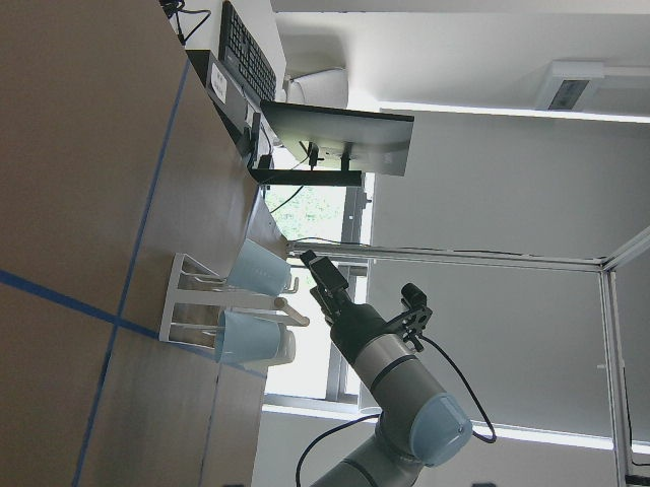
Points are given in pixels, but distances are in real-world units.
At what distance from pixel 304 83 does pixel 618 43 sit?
149.3cm

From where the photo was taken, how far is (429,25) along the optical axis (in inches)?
86.35

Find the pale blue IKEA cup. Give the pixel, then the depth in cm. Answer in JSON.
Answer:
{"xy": [255, 268], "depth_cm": 70.0}

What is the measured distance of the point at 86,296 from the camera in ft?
1.668

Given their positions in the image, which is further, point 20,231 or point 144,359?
point 144,359

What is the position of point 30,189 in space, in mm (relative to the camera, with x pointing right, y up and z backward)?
(-262, 51, -420)

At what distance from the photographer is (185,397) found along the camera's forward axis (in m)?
0.776

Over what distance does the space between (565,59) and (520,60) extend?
0.208 meters

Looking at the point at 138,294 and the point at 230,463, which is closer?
the point at 138,294

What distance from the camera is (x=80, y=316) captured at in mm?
499

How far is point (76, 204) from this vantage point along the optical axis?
48.2 centimetres

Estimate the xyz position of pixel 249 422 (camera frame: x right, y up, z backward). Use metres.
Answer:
(-0.186, -0.432, -1.156)

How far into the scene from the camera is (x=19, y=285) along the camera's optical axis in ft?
1.358

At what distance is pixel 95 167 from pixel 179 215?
0.209m

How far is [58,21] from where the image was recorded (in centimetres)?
43.8

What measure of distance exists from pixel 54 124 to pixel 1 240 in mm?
122

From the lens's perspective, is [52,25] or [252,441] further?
[252,441]

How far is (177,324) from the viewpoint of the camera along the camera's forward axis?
69.8 cm
